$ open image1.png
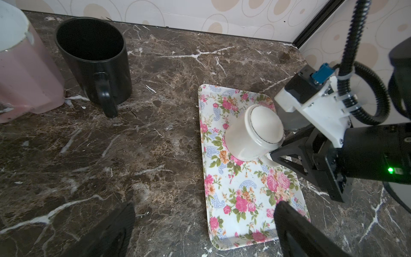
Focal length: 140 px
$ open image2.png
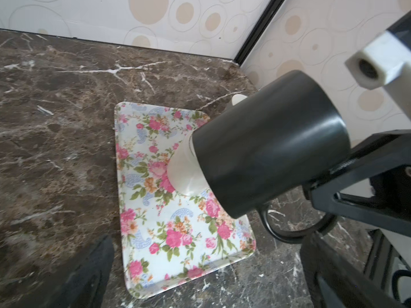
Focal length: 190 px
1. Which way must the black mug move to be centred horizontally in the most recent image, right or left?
left
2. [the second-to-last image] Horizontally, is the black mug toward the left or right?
left
